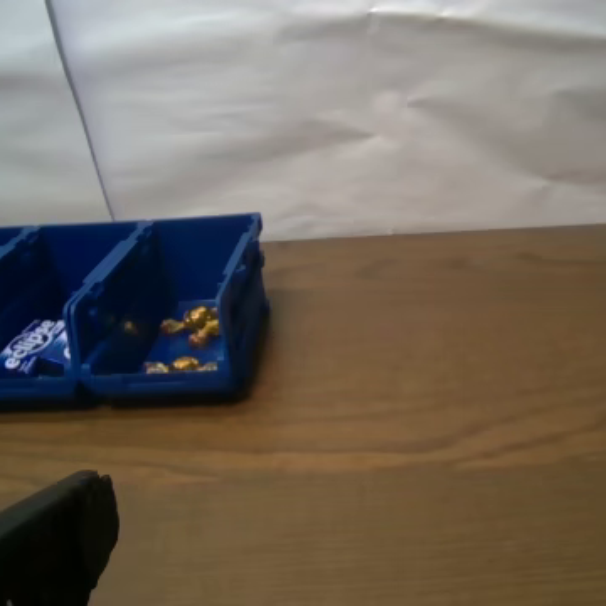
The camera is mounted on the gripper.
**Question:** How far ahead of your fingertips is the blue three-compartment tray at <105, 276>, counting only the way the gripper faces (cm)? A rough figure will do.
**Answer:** Looks like 26cm.

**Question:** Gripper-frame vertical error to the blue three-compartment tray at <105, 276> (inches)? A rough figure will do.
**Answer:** You'd move 3in down.

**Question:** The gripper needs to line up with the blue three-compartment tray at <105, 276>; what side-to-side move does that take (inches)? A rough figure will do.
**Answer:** It comes to 7in left.

